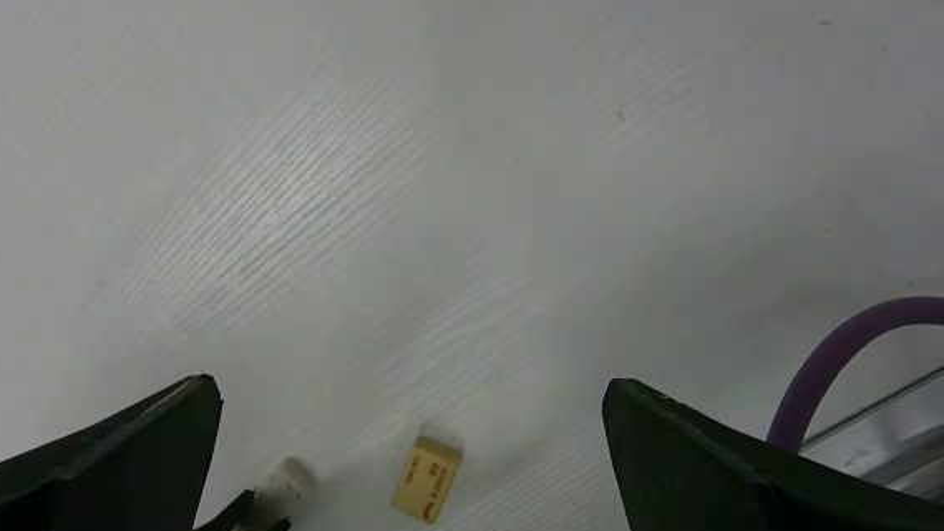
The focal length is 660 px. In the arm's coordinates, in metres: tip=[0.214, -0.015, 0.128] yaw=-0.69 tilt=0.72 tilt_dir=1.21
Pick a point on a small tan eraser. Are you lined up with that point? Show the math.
Small tan eraser: pixel (430, 470)
Where the gripper would land, going straight down: (499, 297)
Gap right in the picture ≈ -0.027 m
Gap up in the picture ≈ -0.074 m
Picture right, in the arm's axes = (cos(yaw), sin(yaw)) = (cos(-0.69), sin(-0.69)) = (0.771, -0.637)
Picture up, in the arm's axes = (-sin(yaw), cos(yaw)) = (0.637, 0.771)
Move = gap right · picture right + gap up · picture up = -0.027 · (0.771, -0.637) + (-0.074) · (0.637, 0.771) = (-0.068, -0.040) m
Goal = tip + move = (0.214, -0.015) + (-0.068, -0.040) = (0.146, -0.055) m
Distance to move = √((-0.068)² + (-0.040)²) = 0.079 m
Lined up (within 0.02 m)? 0.079 ≥ 0.02, so no
